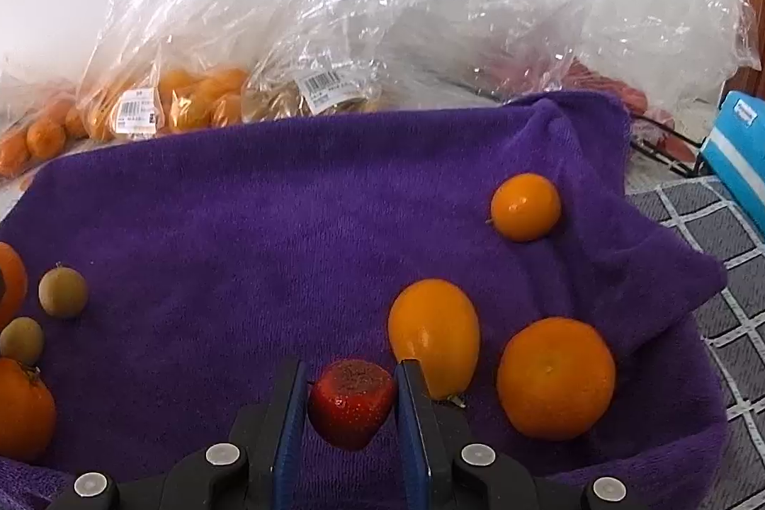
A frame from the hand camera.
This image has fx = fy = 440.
If a depth image from this camera shows near things brighter, would the little red fruit at (x=351, y=397) appear darker than the smaller orange at (x=525, y=205)?
Answer:
No
Which way would a fan aimed from the little red fruit at (x=351, y=397) at the smaller orange at (x=525, y=205) push the air, left or right as seen by the camera?
Answer:
Right
Would pushing the smaller orange at (x=525, y=205) to the right, as seen from the camera, move it toward the little red fruit at (x=351, y=397)?
Answer:
No
If the gripper always grabs whichever remaining object is closest to the camera, would it grab the big round orange at (x=556, y=375) earlier than the smaller orange at (x=525, y=205)?
Answer:
Yes
If the robot must leave behind whichever item appears nearer the top of the photo, which of the smaller orange at (x=525, y=205) or the little red fruit at (x=351, y=397) does it take?
Answer:
The little red fruit
With y growing downward, would a filter keeping objects whose y is greater than the y of the smaller orange at (x=525, y=205) keep the little red fruit at (x=351, y=397)?
Answer:
Yes
